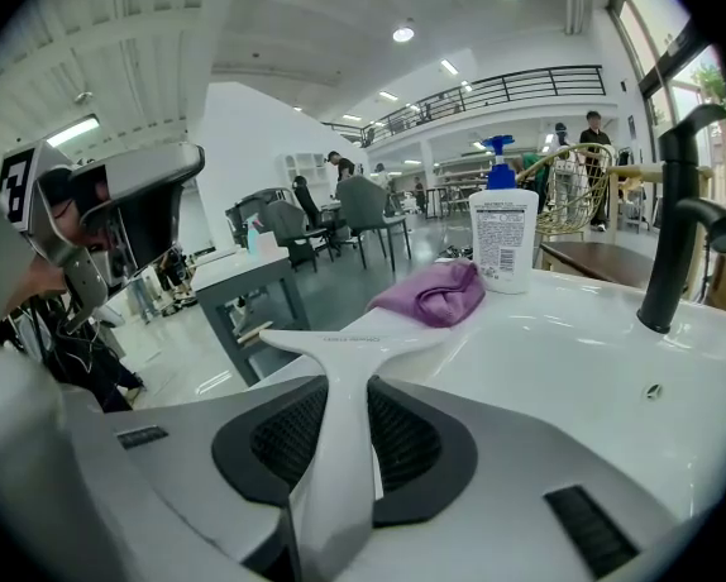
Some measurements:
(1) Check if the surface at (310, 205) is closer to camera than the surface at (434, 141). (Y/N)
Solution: Y
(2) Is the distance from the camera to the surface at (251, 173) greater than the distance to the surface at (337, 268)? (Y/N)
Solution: Y
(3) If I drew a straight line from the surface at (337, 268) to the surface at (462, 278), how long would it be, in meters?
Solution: 1.84
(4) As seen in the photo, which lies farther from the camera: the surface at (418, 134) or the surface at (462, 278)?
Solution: surface at (418, 134)
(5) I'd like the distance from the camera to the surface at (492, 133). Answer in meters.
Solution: 3.67
